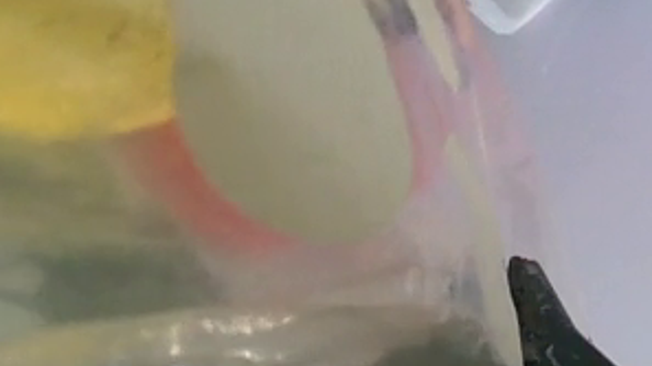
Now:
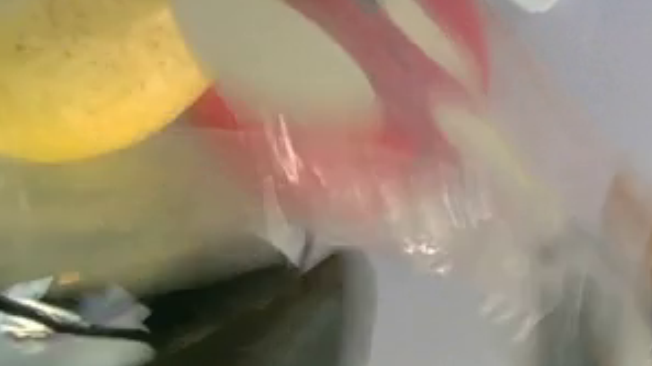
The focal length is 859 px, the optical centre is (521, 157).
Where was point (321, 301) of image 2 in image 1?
on the gripper
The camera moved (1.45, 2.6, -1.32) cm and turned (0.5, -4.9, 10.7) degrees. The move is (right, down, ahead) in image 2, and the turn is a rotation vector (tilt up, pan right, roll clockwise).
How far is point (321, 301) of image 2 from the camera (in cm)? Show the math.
Same point in image 1: it moves with the camera, so can't triangulate
Depth: about 13.7 cm
